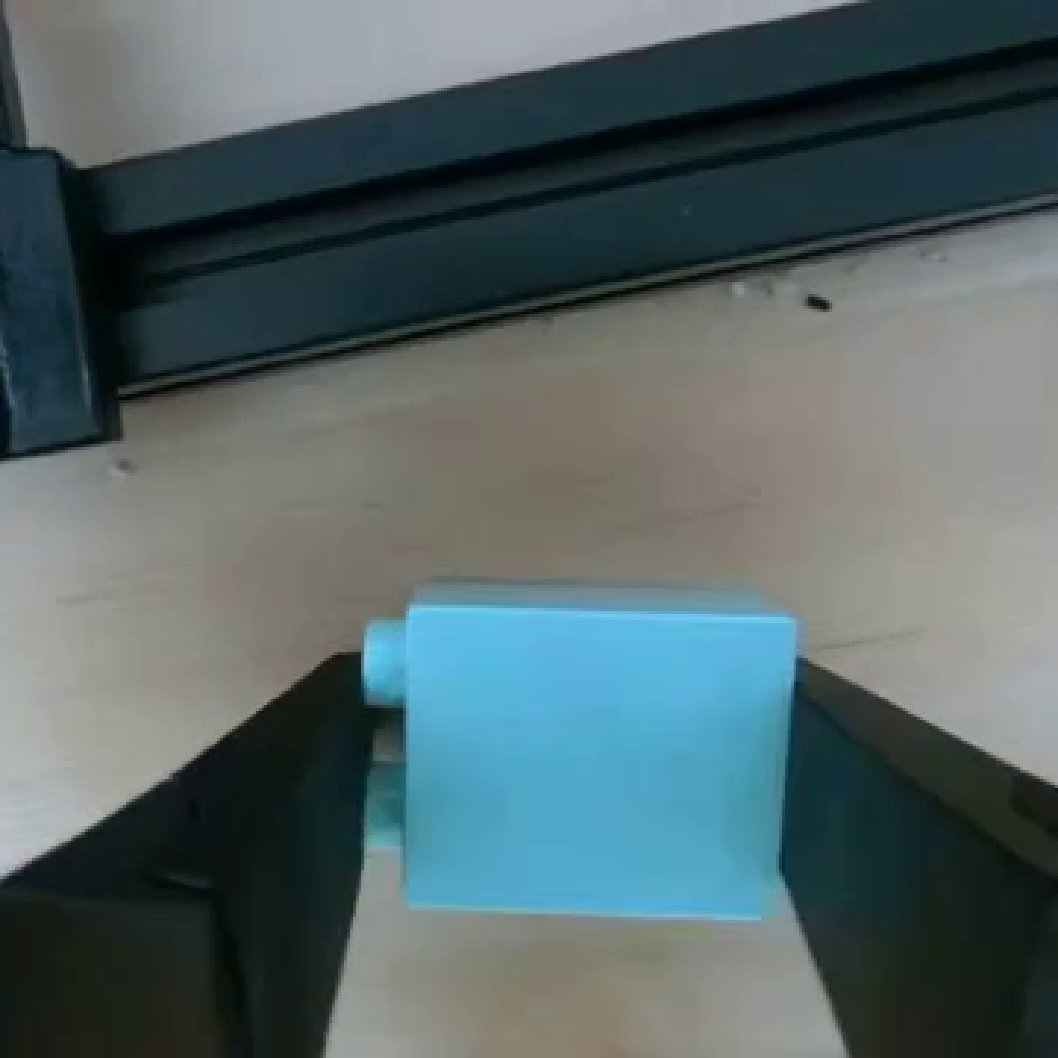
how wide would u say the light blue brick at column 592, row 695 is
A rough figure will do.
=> 37 mm.
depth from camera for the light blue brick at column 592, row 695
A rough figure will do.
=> 94 mm.
